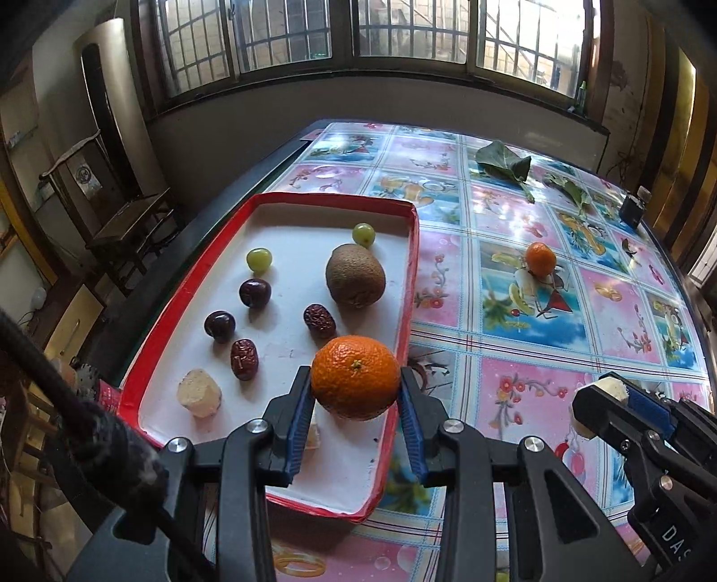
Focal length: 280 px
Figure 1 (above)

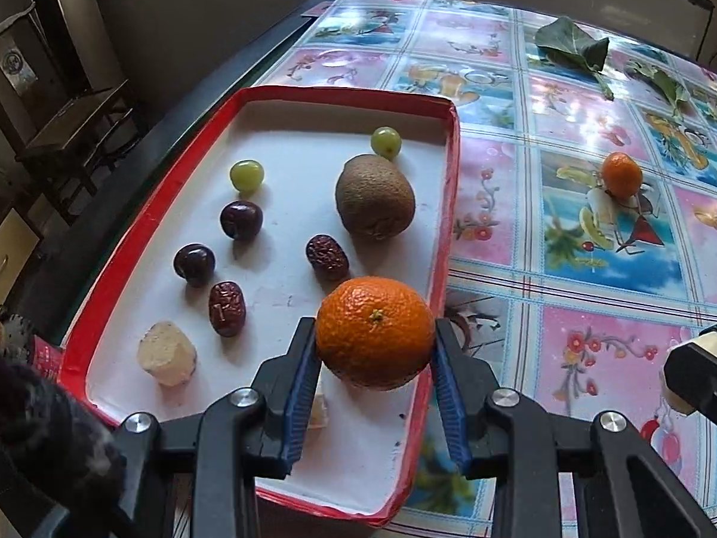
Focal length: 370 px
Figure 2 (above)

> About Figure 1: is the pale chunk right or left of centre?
left
